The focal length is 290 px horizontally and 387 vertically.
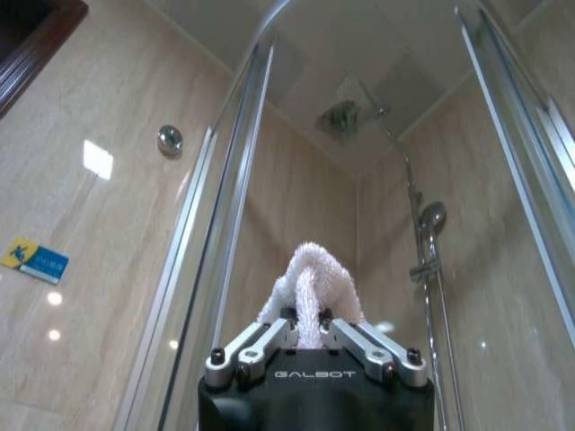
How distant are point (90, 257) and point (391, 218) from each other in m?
1.220

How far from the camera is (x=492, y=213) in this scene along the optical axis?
1009mm

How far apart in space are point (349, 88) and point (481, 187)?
0.663 m

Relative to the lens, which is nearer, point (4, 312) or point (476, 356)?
point (4, 312)

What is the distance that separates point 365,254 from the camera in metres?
1.502

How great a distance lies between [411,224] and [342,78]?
0.598 m

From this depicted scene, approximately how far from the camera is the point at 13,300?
0.695 meters

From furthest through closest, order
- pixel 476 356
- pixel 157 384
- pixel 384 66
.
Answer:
pixel 384 66
pixel 476 356
pixel 157 384

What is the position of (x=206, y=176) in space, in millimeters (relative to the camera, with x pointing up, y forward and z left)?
(128, 1103, 326)

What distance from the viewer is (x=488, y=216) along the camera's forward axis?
1.018 meters

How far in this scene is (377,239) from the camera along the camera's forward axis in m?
1.461

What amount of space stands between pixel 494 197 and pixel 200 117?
115.2cm

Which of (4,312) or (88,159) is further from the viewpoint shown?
(88,159)

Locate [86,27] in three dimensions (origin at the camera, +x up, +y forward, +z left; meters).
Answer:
(0.542, 1.075, 0.766)

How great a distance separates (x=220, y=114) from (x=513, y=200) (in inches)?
42.00

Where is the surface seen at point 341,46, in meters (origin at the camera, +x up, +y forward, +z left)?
(0.579, 1.285, -0.217)

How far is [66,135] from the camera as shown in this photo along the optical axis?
89.7 centimetres

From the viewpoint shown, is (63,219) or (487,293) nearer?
(63,219)

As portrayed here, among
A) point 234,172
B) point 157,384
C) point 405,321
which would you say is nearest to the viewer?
point 234,172

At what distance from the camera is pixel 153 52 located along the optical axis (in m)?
1.213

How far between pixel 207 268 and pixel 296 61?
1.004 m

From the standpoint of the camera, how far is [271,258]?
47.36 inches

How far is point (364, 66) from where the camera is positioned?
1.332 m
